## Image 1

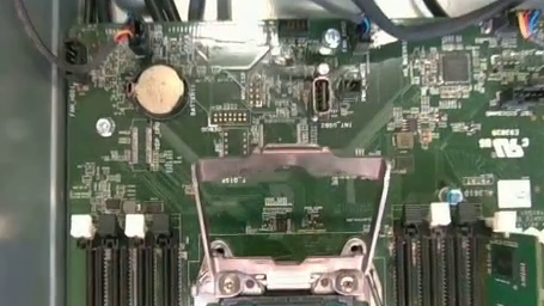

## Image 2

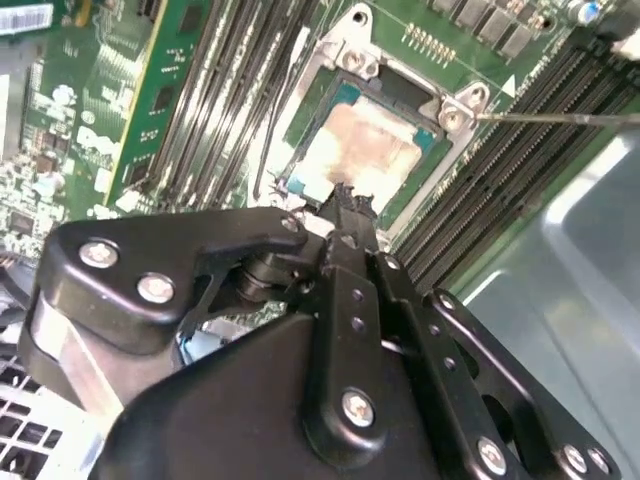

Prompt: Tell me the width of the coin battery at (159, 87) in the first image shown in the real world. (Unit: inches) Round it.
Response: 1 inch

